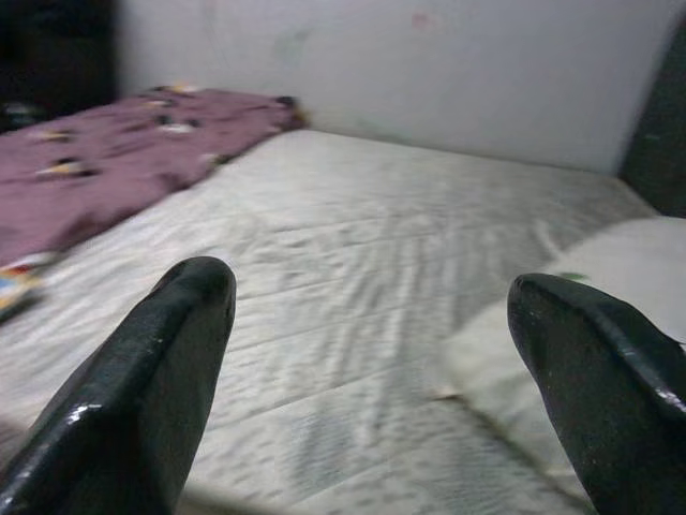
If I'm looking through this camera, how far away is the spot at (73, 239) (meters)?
0.686 m
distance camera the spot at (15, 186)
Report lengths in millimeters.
845 mm
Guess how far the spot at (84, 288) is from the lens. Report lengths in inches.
23.3 in
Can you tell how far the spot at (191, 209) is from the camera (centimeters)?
85.4 cm
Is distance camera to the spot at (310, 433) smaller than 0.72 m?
yes
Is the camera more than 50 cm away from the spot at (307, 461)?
no
